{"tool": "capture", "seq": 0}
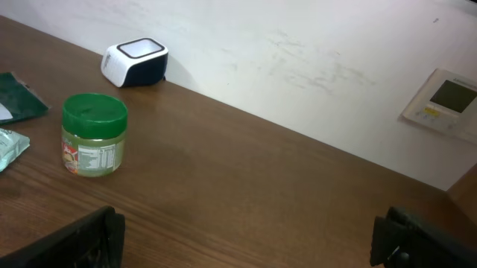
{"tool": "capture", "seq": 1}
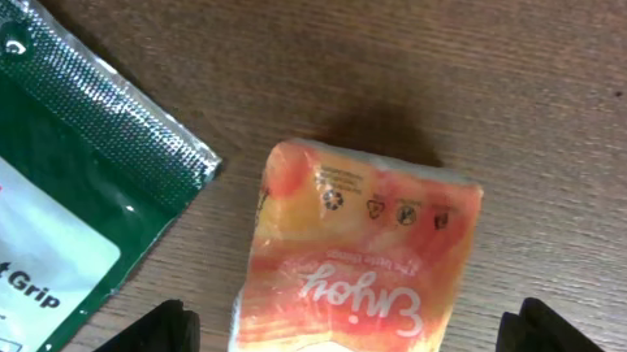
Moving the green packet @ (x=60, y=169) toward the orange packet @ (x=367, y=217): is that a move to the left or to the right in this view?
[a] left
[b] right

b

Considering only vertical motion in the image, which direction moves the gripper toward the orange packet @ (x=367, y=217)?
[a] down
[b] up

b

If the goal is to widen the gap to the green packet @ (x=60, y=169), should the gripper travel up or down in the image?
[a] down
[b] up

a

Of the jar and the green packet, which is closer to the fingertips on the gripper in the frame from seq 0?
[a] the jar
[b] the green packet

a

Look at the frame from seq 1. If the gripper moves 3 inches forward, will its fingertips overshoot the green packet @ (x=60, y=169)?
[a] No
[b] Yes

b

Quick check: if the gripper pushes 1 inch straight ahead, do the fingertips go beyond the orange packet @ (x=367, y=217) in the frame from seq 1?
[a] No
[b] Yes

b

